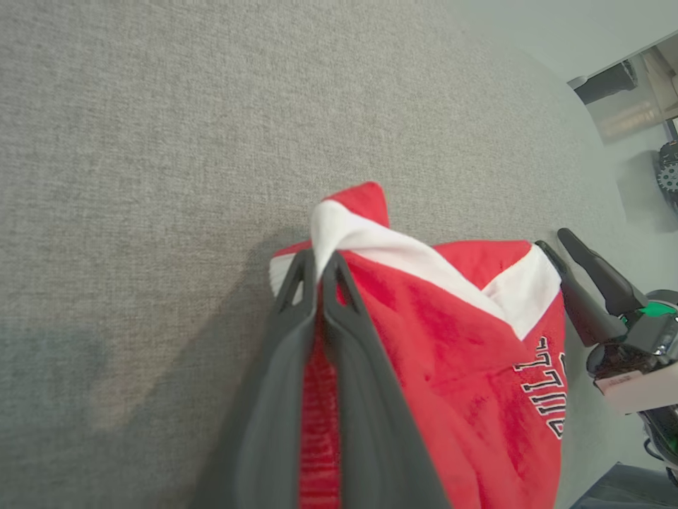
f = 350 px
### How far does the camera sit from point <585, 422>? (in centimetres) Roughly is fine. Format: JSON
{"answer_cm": 30}

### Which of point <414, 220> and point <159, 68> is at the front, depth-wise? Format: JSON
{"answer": "point <159, 68>"}

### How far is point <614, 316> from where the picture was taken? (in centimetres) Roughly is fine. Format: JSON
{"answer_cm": 25}

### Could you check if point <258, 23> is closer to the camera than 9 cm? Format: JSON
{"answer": false}

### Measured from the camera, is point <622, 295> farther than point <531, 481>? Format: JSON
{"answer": true}

